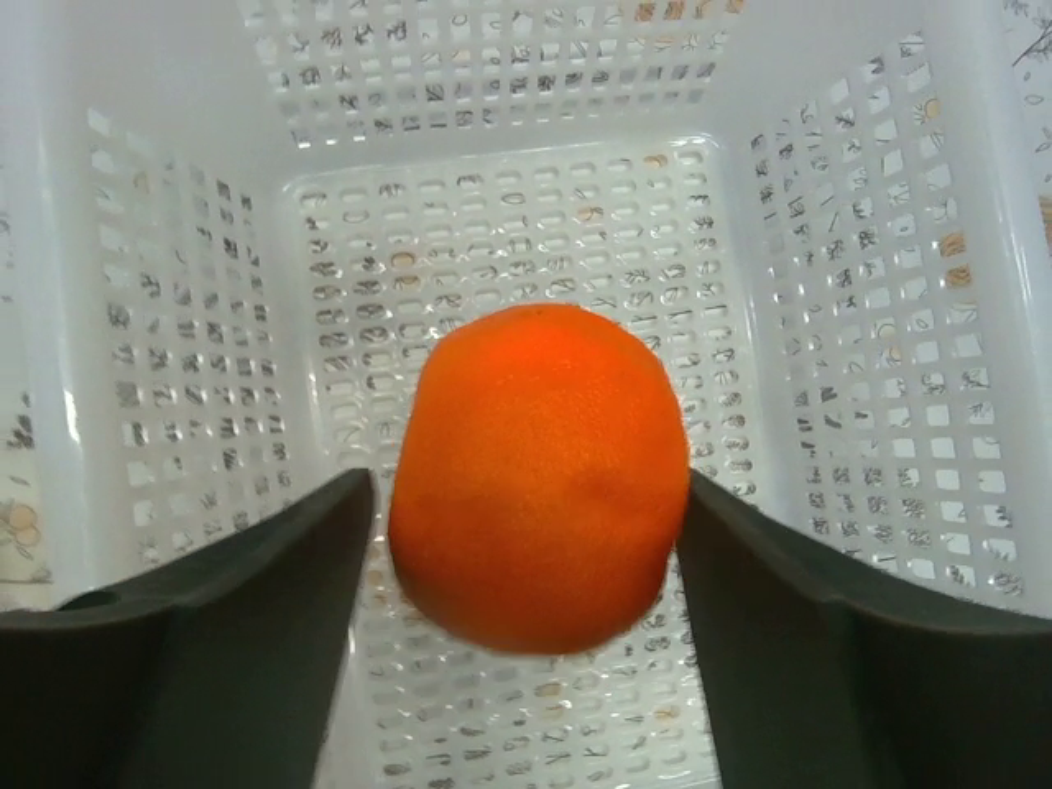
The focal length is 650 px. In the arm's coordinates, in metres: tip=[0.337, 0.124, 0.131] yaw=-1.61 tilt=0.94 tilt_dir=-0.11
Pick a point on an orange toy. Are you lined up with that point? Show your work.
Orange toy: pixel (543, 480)
Going straight down, the gripper lands at: (520, 484)
Offset right in the image ≈ 0.003 m
Offset up in the image ≈ 0.002 m
Image right, in the arm's axes = (cos(yaw), sin(yaw)) = (cos(-1.61), sin(-1.61)) = (-0.039, -0.999)
Image up, in the arm's axes = (-sin(yaw), cos(yaw)) = (0.999, -0.039)
Move = offset right × image right + offset up × image up = 0.003 × (-0.039, -0.999) + 0.002 × (0.999, -0.039) = (0.002, -0.003) m
Goal = tip + move = (0.337, 0.124) + (0.002, -0.003) = (0.339, 0.121) m
Length of the move = √(0.002² + (-0.003)²) = 0.004 m
Lined up (within 0.02 m)? 0.004 < 0.02, so yes
